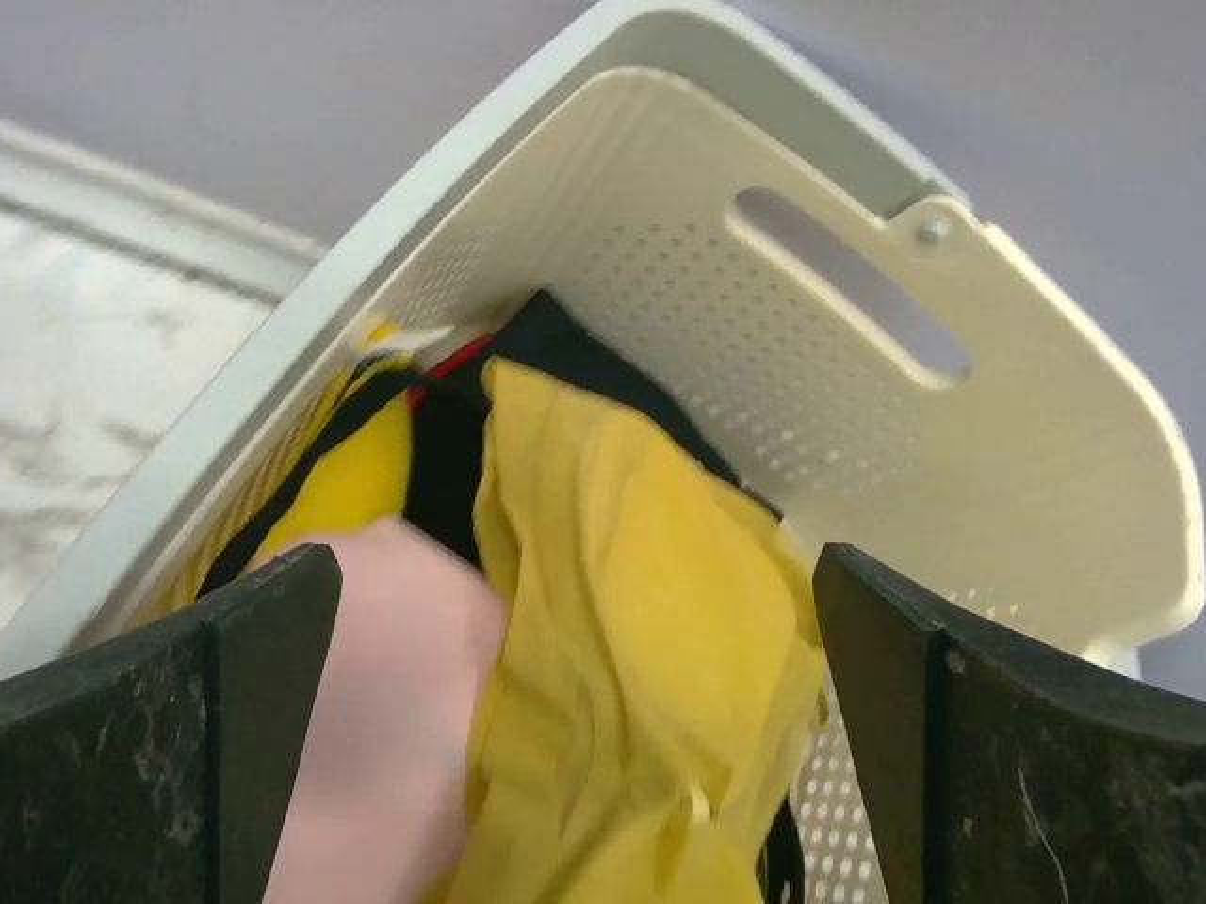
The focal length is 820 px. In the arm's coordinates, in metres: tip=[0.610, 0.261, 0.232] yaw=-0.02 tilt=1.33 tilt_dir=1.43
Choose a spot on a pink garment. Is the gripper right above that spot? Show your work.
Pink garment: at (370, 716)
Spot straight below the gripper: (454, 634)
Gap right in the picture ~ -0.019 m
Gap up in the picture ~ -0.021 m
Picture right, in the arm's axes = (cos(yaw), sin(yaw)) = (cos(-0.02), sin(-0.02)) = (1.000, -0.020)
Picture up, in the arm's axes = (-sin(yaw), cos(yaw)) = (0.020, 1.000)
Move = gap right * picture right + gap up * picture up = -0.019 * (1.000, -0.020) + (-0.021) * (0.020, 1.000) = (-0.019, -0.021) m
Target = tip + move = (0.610, 0.261) + (-0.019, -0.021) = (0.591, 0.240) m
Distance to move = sqrt((-0.019)**2 + (-0.021)**2) = 0.028 m
Lined up (within 0.02 m)? 0.028 >= 0.02, so no
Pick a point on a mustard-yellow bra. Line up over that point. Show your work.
Mustard-yellow bra: at (634, 622)
Spot straight below the gripper: (454, 634)
Gap right in the picture ~ 0.048 m
Gap up in the picture ~ 0.006 m
Picture right, in the arm's axes = (cos(yaw), sin(yaw)) = (cos(-0.02), sin(-0.02)) = (1.000, -0.020)
Picture up, in the arm's axes = (-sin(yaw), cos(yaw)) = (0.020, 1.000)
Move = gap right * picture right + gap up * picture up = 0.048 * (1.000, -0.020) + 0.006 * (0.020, 1.000) = (0.048, 0.005) m
Target = tip + move = (0.610, 0.261) + (0.048, 0.005) = (0.658, 0.266) m
Distance to move = sqrt(0.048**2 + 0.005**2) = 0.048 m
Lined up to begin with (within 0.02 m)? 0.048 >= 0.02, so no
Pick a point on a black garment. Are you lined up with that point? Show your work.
Black garment: at (455, 452)
Spot straight below the gripper: (454, 634)
Gap right in the picture ~ 0.002 m
Gap up in the picture ~ 0.058 m
Picture right, in the arm's axes = (cos(yaw), sin(yaw)) = (cos(-0.02), sin(-0.02)) = (1.000, -0.020)
Picture up, in the arm's axes = (-sin(yaw), cos(yaw)) = (0.020, 1.000)
Move = gap right * picture right + gap up * picture up = 0.002 * (1.000, -0.020) + 0.058 * (0.020, 1.000) = (0.003, 0.058) m
Target = tip + move = (0.610, 0.261) + (0.003, 0.058) = (0.613, 0.319) m
Distance to move = sqrt(0.003**2 + 0.058**2) = 0.058 m
Lined up (within 0.02 m)? 0.058 >= 0.02, so no
